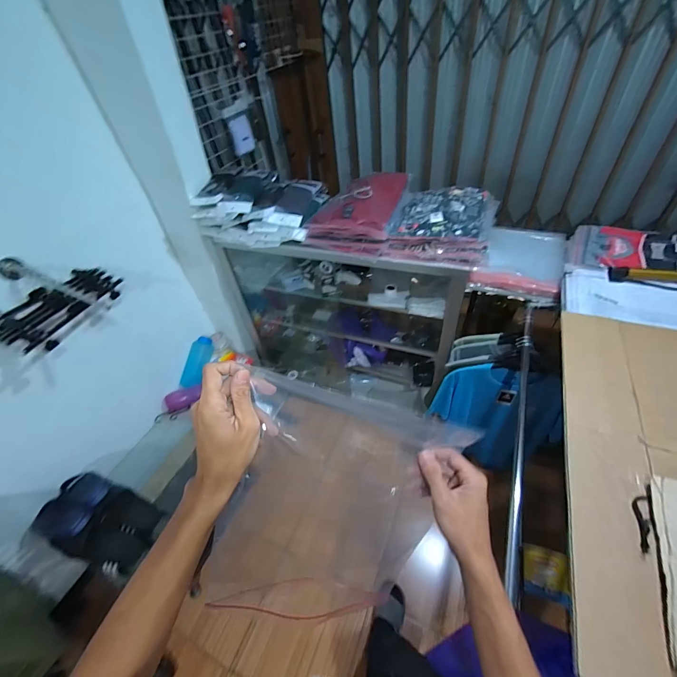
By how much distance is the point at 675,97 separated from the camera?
4.414ft

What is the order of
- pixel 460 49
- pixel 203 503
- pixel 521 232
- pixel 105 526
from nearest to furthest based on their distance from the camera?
pixel 203 503 → pixel 105 526 → pixel 521 232 → pixel 460 49

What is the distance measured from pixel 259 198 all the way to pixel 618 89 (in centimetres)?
167.6

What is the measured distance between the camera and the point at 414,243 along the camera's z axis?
3.133ft

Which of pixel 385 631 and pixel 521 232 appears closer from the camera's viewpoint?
pixel 385 631

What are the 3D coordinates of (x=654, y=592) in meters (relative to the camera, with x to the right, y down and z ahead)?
(0.439, 0.352, 0.437)

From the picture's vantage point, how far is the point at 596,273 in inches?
36.18

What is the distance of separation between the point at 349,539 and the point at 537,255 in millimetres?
1530

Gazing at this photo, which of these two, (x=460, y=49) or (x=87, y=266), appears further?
(x=460, y=49)

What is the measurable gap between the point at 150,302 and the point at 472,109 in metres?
1.88

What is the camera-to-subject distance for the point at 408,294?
1.22 m

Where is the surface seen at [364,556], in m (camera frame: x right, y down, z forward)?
(0.120, 1.013, 1.461)

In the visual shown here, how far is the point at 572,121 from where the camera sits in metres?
1.54

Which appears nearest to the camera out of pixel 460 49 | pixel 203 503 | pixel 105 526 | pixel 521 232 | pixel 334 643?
pixel 203 503

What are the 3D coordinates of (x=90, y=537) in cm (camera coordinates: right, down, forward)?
(-77.2, 62.0, 97.7)

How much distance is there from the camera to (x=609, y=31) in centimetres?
130.4

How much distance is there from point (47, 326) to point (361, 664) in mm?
1486

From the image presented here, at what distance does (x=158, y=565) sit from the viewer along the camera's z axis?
31.8 centimetres

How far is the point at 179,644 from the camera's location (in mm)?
1157

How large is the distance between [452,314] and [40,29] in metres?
1.42

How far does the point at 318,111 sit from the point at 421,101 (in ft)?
2.03

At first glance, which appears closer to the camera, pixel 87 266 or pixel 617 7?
pixel 87 266

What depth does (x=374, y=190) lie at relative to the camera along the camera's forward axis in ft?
3.63
